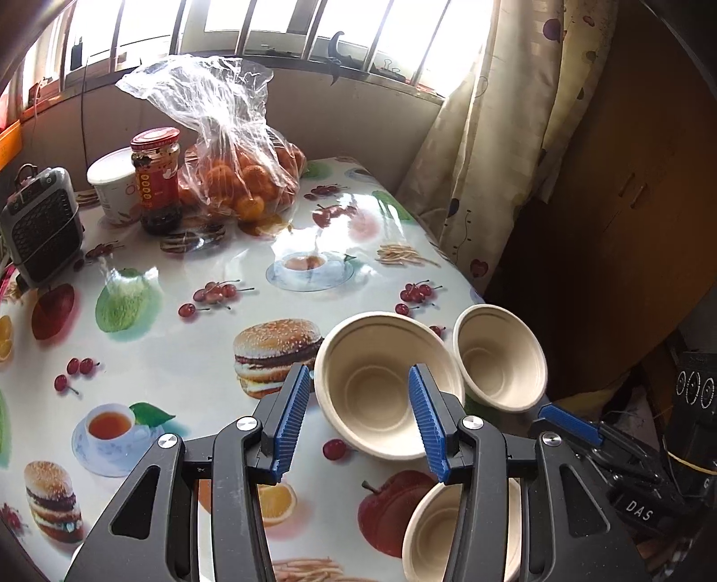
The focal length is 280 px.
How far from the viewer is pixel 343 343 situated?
0.229 meters

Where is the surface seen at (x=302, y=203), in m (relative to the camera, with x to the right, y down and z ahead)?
(-0.087, -0.159, 0.423)

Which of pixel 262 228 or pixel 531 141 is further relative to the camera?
pixel 531 141

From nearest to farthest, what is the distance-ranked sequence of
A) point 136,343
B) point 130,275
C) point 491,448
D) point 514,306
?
point 491,448 < point 136,343 < point 130,275 < point 514,306

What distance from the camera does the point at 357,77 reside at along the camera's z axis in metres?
0.458

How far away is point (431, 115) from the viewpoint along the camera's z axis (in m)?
0.592

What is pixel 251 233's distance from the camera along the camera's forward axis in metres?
0.343

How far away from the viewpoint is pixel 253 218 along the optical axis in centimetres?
34.9

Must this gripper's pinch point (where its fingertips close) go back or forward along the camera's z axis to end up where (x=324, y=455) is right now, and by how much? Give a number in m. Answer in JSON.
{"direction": "forward", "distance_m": 0.071}

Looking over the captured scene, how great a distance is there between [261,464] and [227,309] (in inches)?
8.99

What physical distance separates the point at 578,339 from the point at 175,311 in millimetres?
1043

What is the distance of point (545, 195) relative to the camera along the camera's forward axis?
730mm

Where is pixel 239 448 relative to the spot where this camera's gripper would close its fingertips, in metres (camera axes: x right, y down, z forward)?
(-0.033, 0.007, -0.066)

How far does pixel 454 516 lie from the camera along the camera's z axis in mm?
184

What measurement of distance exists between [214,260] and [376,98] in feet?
1.709

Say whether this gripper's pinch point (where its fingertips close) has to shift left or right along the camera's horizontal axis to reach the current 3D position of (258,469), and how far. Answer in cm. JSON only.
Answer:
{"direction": "left", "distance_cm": 2.7}

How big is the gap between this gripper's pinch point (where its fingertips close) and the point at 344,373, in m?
0.114

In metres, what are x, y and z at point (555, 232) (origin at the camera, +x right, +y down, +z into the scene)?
(0.673, -0.233, 0.736)

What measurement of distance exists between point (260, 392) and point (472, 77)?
72.4 centimetres

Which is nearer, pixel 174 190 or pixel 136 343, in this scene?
pixel 136 343

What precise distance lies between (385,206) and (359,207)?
49 millimetres

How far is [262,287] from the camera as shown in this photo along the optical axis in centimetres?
29.3

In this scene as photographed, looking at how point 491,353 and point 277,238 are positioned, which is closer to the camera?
point 491,353

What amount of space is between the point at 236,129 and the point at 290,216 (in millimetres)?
160

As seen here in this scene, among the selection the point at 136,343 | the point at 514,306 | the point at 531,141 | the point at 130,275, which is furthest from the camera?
the point at 514,306

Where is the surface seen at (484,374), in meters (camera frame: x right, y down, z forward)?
(0.150, 0.087, 0.291)

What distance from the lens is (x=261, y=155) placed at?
0.333m
